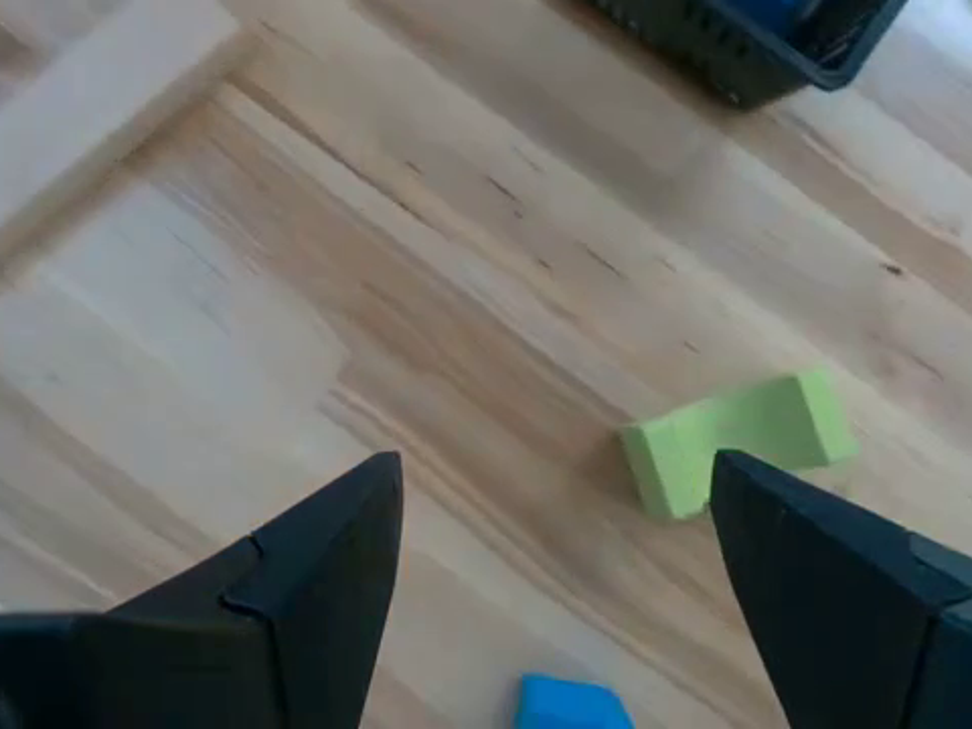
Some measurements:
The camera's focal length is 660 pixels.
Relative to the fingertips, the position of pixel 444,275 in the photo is higher.
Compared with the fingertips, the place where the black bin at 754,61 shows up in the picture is higher.
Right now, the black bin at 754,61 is 15.3 cm from the gripper tips.
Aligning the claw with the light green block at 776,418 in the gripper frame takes 7.5 cm right and 3.0 cm down.
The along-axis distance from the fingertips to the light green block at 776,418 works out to 8.9 cm.
